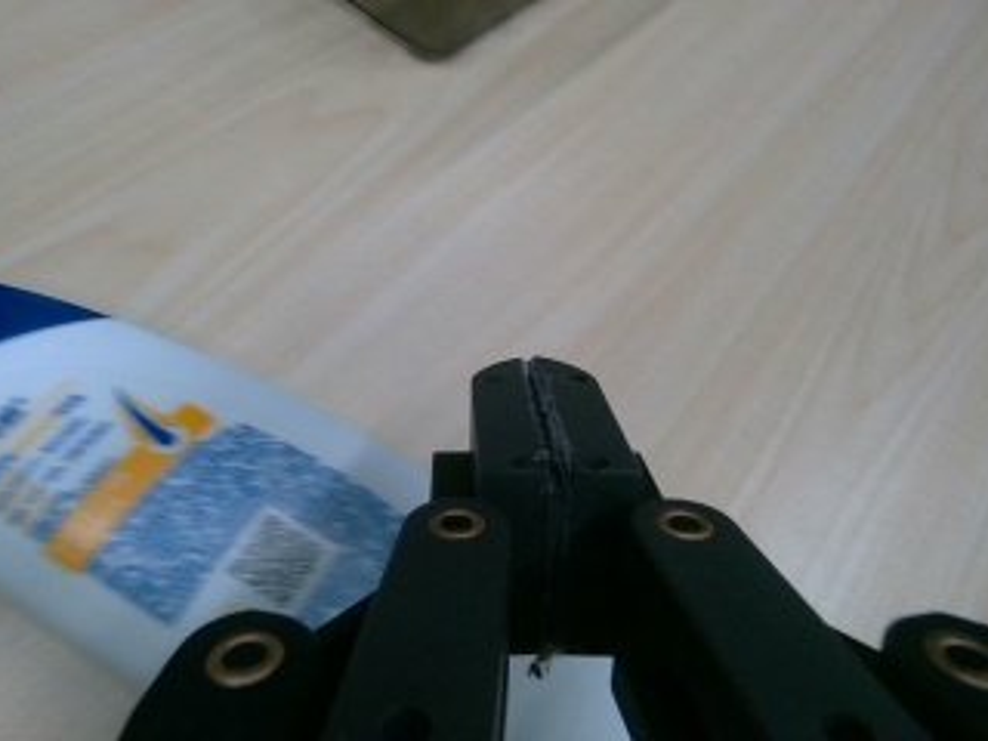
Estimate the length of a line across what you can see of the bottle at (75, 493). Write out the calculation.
Actual size ~ 5.5 cm
Opposite edges: (14, 601), (163, 341)
Size in the image = sqrt((163 - 14)**2 + (601 - 341)**2) = 300 px
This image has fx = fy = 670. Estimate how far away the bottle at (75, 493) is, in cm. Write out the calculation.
Depth = focal length * actual size / size in the image = 670 * 5.5 / 300 = 12.3 cm
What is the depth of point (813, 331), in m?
0.197
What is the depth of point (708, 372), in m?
0.185
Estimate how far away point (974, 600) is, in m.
0.165
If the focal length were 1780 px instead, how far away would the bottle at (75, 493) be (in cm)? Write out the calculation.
Depth = focal length * actual size / size in the image = 1780 * 5.5 / 300 = 32.6 cm
